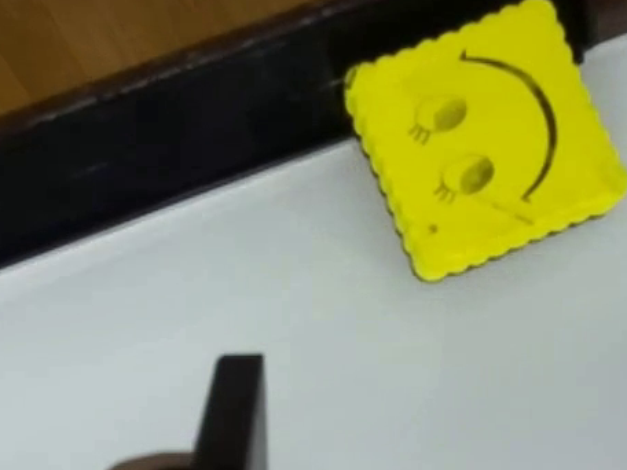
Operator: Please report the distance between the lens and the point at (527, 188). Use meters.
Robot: 0.223 m.
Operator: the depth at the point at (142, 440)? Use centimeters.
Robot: 24.0 cm.
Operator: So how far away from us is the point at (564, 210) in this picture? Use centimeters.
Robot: 22.3 cm.
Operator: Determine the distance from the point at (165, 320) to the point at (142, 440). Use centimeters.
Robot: 2.9 cm.
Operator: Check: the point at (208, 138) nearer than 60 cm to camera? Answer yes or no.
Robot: Yes.
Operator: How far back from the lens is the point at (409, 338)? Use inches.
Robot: 9.4 in.
